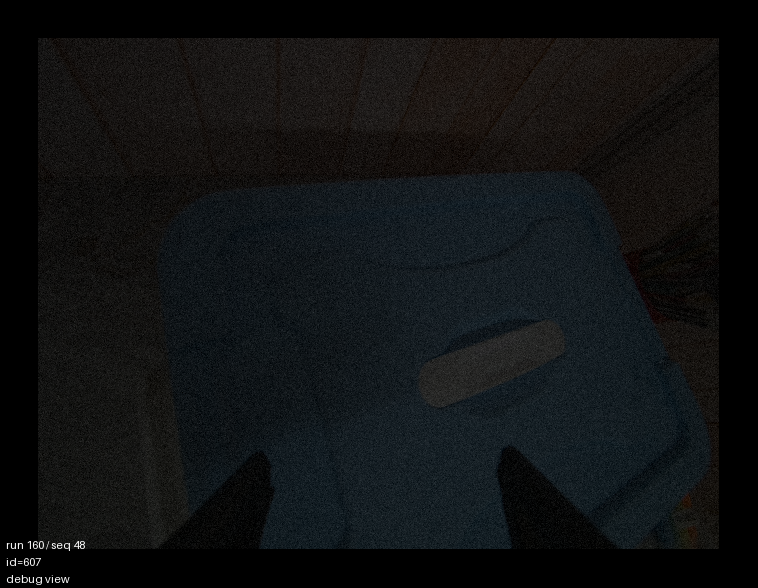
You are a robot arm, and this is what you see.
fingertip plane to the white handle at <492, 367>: 7.4 centimetres
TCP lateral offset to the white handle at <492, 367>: Right: 6.6 centimetres
